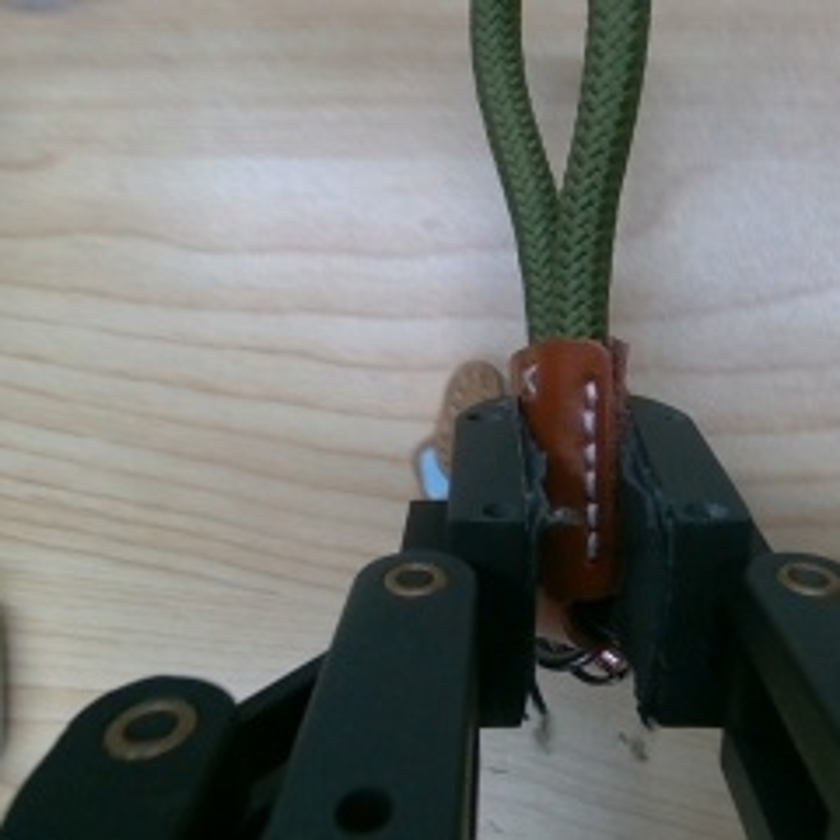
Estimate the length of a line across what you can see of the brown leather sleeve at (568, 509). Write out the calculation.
True span ≈ 3.1 cm
Endpoints: (568, 341), (568, 603)
Span in the image = 603 - 341 = 262 px
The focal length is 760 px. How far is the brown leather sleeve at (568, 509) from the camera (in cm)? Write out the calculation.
Depth = focal length * true span / span in the image = 760 * 3.1 / 262 = 9.0 cm
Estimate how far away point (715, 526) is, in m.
0.075
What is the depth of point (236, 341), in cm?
15.2
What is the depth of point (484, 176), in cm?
14.0
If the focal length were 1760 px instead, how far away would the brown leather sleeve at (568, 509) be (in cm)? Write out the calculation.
Depth = focal length * true span / span in the image = 1760 * 3.1 / 262 = 20.8 cm
